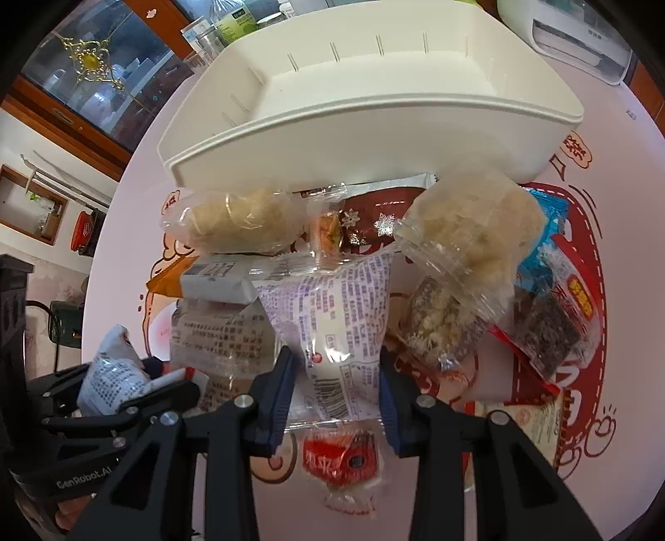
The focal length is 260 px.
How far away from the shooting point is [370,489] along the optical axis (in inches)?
5.37

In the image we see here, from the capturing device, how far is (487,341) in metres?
0.140

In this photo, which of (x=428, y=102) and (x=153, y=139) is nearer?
(x=428, y=102)

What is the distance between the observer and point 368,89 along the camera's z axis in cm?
21.3

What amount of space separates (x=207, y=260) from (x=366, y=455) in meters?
0.175

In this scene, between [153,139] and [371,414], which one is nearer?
[371,414]

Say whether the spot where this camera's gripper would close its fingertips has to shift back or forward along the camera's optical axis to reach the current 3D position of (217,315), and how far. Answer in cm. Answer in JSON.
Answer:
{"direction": "forward", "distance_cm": 2.2}

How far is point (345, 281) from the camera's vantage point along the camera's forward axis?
114mm

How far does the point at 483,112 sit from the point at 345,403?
0.528 feet

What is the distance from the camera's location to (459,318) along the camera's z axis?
0.393ft

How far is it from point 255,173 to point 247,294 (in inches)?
3.56

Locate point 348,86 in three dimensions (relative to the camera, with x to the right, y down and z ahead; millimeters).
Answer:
(16, -227, 222)

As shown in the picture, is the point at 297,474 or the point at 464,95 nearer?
the point at 464,95

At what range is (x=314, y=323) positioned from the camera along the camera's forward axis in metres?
0.111

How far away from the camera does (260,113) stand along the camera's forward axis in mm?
252

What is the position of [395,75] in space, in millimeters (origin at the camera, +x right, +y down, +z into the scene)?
(70, -240, 209)

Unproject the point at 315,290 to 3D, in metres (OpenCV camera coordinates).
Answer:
(-0.008, 0.002, 0.116)

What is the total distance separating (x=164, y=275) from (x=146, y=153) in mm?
379

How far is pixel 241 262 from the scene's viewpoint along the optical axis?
167 millimetres

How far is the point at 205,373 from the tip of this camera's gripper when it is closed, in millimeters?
84

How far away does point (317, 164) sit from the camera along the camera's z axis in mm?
160

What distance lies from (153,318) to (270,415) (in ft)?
0.786

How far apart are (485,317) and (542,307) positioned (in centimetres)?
5.9

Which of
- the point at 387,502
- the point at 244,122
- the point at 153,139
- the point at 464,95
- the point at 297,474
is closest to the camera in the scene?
the point at 464,95

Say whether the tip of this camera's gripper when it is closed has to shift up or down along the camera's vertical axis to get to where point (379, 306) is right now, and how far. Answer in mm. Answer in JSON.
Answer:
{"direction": "up", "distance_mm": 28}

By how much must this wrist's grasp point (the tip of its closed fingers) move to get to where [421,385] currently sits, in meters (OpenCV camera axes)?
(0.055, 0.026, 0.017)

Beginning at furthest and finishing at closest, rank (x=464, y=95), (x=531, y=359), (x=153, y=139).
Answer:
(x=153, y=139), (x=531, y=359), (x=464, y=95)
